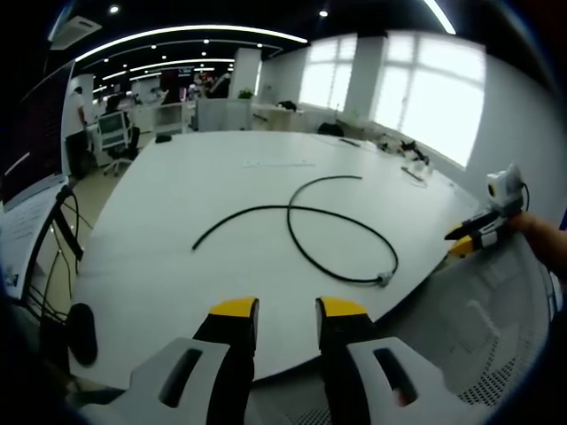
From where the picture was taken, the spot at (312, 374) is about 16.8 cm away.
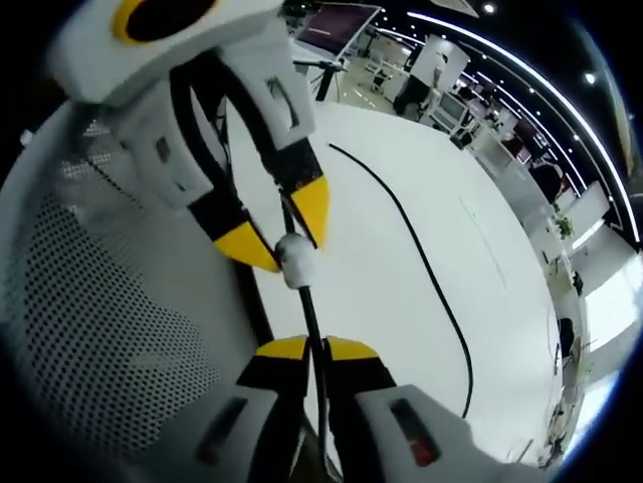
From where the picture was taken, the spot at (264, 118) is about 7.2 cm away.
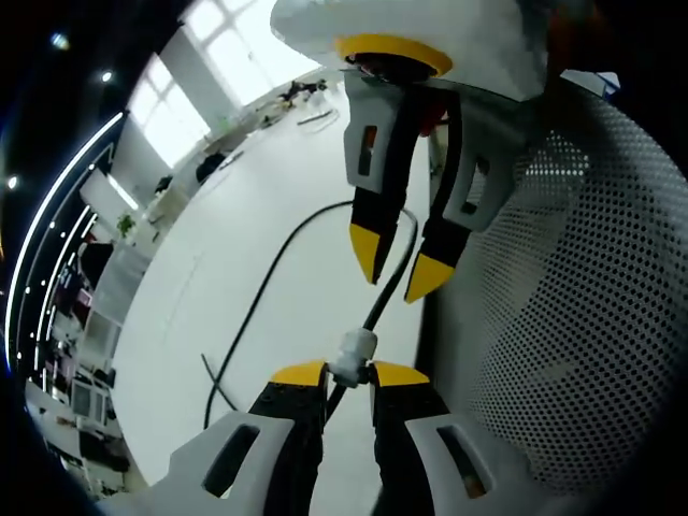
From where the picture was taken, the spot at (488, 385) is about 16.8 cm away.
